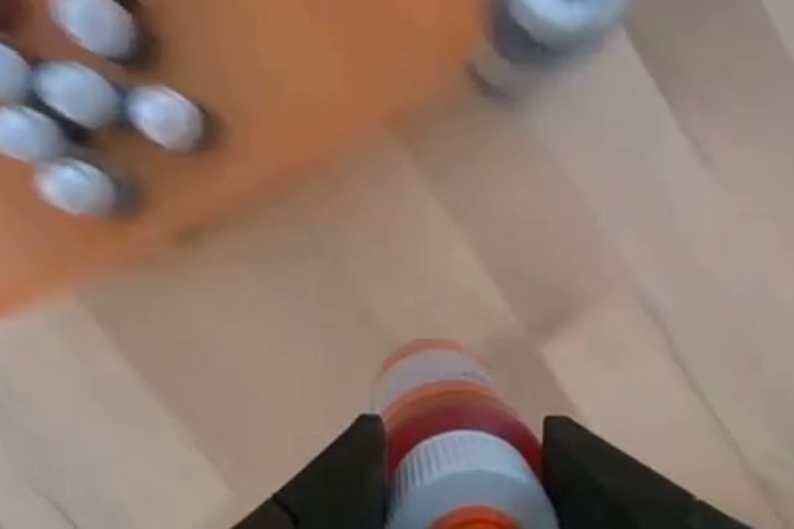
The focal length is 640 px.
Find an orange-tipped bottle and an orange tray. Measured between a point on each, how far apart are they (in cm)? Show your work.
Orange-tipped bottle: pixel (474, 528), depth ~ 8.5 cm
Orange tray: pixel (305, 62), depth ~ 24.1 cm
Offset across the image ~ 14.0 cm
Depth offset = 24.1 - 8.5 = 15.6 cm
Straight-line distance = sqrt(offset across the image**2 + depth offset**2) = sqrt(14.0**2 + 15.6**2) = 21.0 cm
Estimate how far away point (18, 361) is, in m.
0.263
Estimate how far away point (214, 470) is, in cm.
27.3
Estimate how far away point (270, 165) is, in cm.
24.8
